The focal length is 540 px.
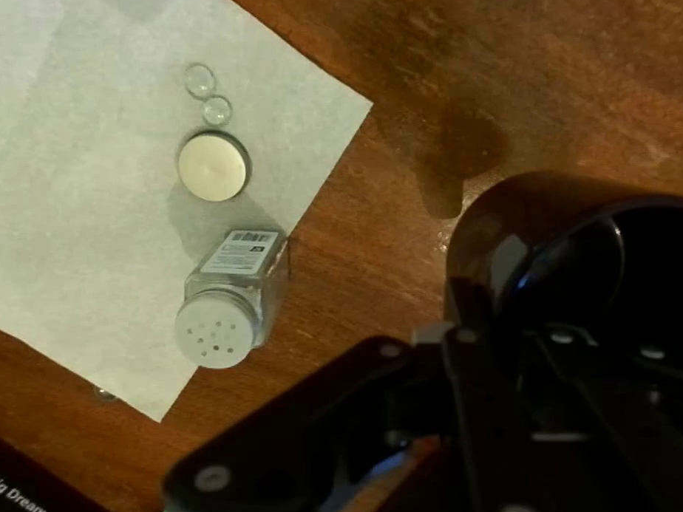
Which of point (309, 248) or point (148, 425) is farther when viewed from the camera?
point (148, 425)

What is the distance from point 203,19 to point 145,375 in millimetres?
249

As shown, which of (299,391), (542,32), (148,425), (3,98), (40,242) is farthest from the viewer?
(148,425)

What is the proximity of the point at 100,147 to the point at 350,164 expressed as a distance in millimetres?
156

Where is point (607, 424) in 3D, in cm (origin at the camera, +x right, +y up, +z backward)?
(4.4, -2.8, -8.8)

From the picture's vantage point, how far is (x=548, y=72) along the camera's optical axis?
0.314 m

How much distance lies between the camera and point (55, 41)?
1.085 ft

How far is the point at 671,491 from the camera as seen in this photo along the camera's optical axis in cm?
7.0

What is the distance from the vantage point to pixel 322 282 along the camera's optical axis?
37.5cm

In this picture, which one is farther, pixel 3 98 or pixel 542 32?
pixel 3 98

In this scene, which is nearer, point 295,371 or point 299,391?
point 299,391

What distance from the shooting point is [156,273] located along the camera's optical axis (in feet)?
1.247

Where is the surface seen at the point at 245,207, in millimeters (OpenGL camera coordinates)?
(-62, 32, -359)

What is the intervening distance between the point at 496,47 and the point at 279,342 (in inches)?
9.55

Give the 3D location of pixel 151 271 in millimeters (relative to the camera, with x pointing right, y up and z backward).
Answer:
(-129, -11, -380)

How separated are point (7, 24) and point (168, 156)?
0.112m

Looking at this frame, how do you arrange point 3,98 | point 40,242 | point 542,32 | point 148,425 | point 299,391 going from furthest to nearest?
point 148,425 > point 40,242 > point 3,98 > point 542,32 > point 299,391

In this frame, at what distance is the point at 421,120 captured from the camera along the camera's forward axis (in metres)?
0.331

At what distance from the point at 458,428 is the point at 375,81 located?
272mm

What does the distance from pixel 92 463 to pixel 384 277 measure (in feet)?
0.927

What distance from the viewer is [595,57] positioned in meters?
0.309

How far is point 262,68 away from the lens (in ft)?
1.065

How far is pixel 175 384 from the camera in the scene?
0.409 meters
